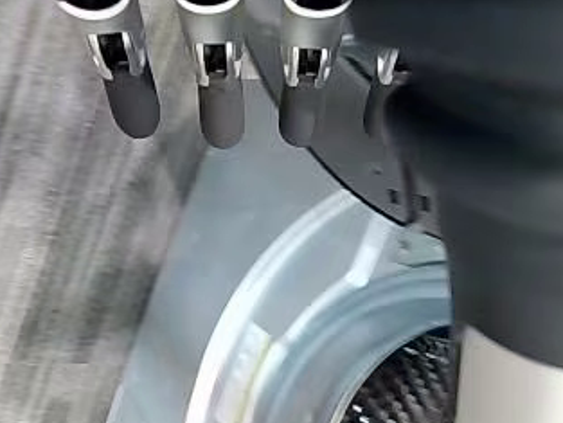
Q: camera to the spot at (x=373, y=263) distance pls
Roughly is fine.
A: 40 centimetres
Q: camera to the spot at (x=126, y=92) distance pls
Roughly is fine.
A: 15 centimetres
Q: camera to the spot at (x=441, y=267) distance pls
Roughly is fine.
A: 35 centimetres
